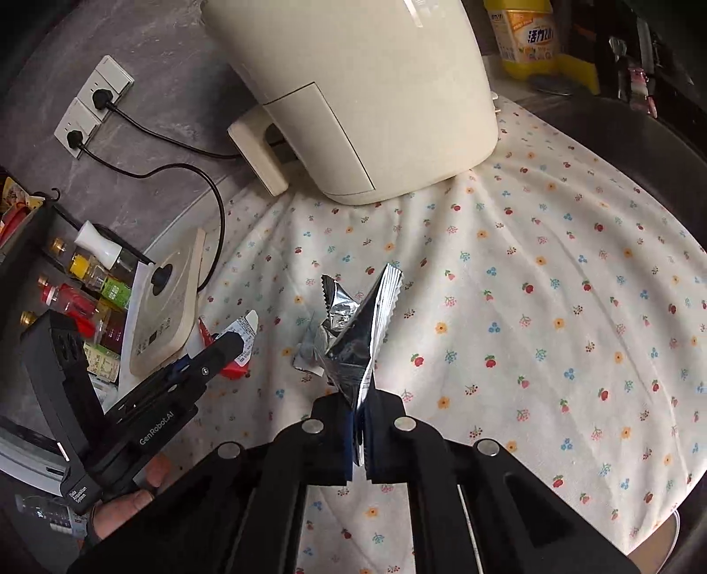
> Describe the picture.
A black gripper holds a torn silver packet over a counter covered with a flowery cloth, with a cream appliance, bottles and another hand-held gripper around it.
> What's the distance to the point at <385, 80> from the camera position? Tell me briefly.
140 mm or so.
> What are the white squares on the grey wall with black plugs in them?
They are electrical wall sockets.
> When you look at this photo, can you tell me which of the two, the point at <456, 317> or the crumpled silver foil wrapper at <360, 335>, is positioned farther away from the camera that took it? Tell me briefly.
The point at <456, 317> sits farther back.
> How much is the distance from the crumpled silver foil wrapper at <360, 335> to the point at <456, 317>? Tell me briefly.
Estimated: 90 mm.
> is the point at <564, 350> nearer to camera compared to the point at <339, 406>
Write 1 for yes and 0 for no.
0
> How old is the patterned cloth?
The photo doesn't show how old the cloth is.
